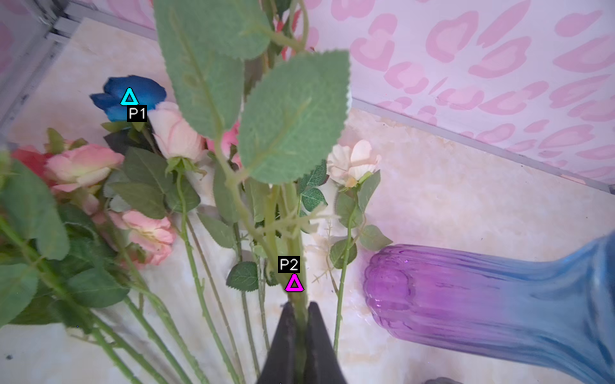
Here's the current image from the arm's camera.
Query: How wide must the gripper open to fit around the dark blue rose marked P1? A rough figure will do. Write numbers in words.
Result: six centimetres
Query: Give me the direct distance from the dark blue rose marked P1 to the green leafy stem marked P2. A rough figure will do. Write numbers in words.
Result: twenty-seven centimetres
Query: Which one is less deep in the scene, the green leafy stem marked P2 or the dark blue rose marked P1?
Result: the green leafy stem
